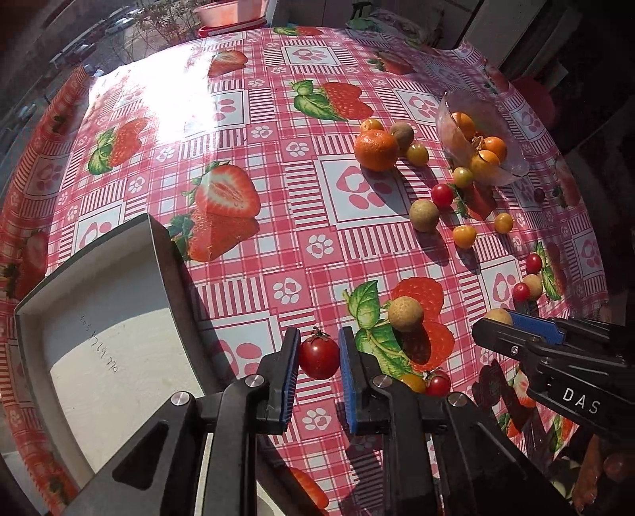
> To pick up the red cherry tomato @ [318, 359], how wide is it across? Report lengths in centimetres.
To fit around the red cherry tomato @ [318, 359], the fingers should spread 2.1 centimetres.
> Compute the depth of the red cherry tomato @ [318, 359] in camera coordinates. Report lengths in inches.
Relative to the camera, the red cherry tomato @ [318, 359] sits at a depth of 4.1 inches.
